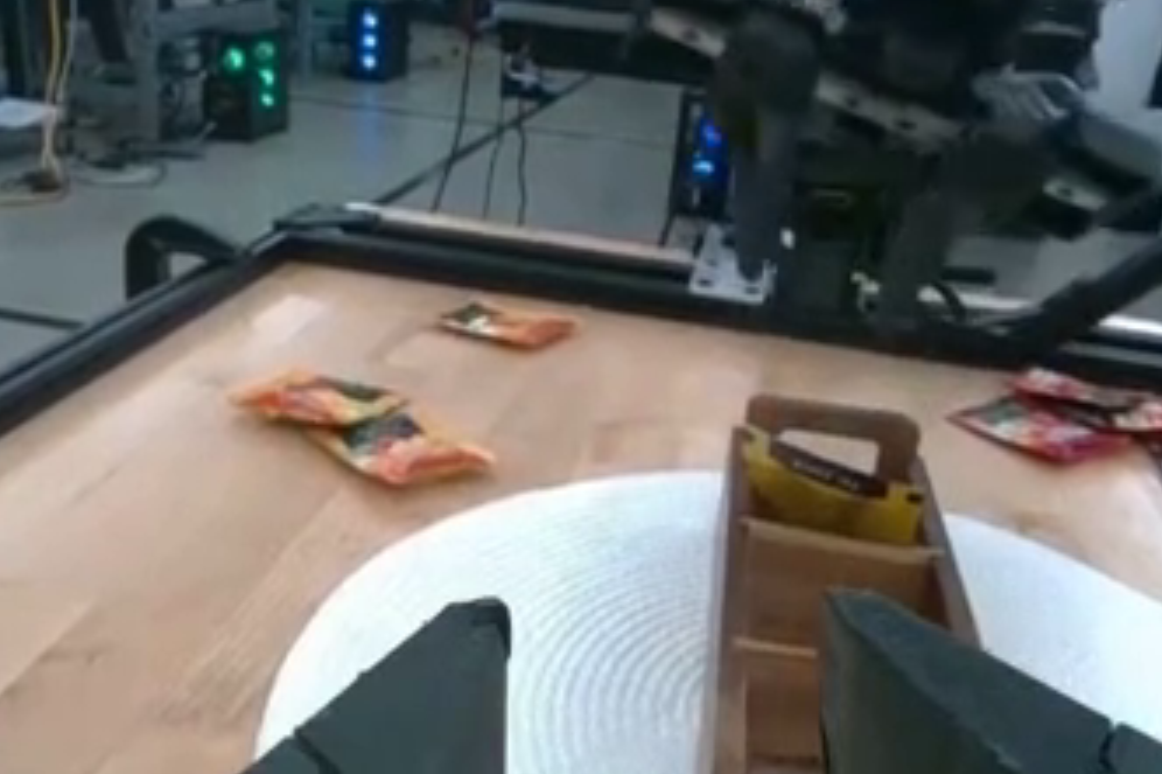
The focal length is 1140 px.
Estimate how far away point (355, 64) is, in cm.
453.0
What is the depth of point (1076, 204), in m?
0.398
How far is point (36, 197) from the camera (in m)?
3.376
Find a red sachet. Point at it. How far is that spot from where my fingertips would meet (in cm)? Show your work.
Where the fingertips would meet: pixel (653, 625), depth ≈ 11.0 cm
Red sachet: pixel (1009, 418), depth ≈ 62.8 cm
Ahead = object depth − fingertip depth = 62.8 − 11.0 = 51.8 cm
Right of the fingertips ≈ 24.6 cm
Down from the fingertips ≈ -2.4 cm
Straight-line distance = √(ahead² + right² + down²) = √(51.8² + 24.6² + (-2.4)²) = 57.4 cm
